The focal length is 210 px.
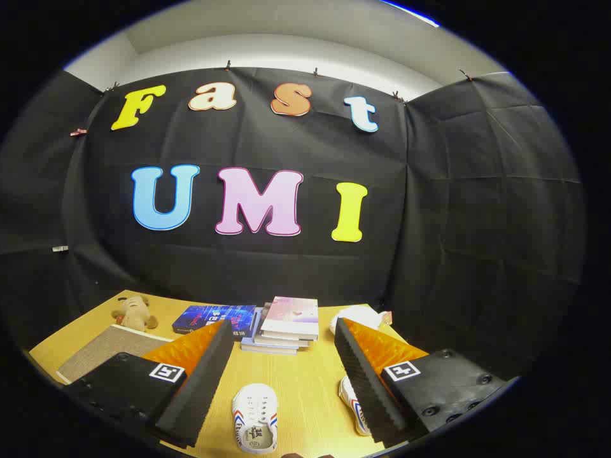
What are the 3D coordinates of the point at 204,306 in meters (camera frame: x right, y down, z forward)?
(-0.349, 0.312, 0.622)

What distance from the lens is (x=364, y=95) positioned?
93.4 centimetres

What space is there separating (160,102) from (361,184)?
116.0 centimetres

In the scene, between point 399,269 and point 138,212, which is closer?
point 138,212

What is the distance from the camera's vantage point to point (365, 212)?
3.182ft

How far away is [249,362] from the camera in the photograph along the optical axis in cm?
43.0

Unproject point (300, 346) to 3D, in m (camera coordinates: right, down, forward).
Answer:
(-0.007, 0.402, 0.530)

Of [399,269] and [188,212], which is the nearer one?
[188,212]

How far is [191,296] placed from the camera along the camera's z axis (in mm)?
809

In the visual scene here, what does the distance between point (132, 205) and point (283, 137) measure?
0.785 metres

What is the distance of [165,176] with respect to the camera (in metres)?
0.740

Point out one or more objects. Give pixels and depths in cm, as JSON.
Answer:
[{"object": "table", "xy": [308, 388], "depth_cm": 34.0}]

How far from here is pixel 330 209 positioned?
0.925 metres

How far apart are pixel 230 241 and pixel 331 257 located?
1.505 ft

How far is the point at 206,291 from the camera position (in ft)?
2.697

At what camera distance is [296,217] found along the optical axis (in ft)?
2.926

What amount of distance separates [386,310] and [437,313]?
0.338 m

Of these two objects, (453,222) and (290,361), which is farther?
(453,222)
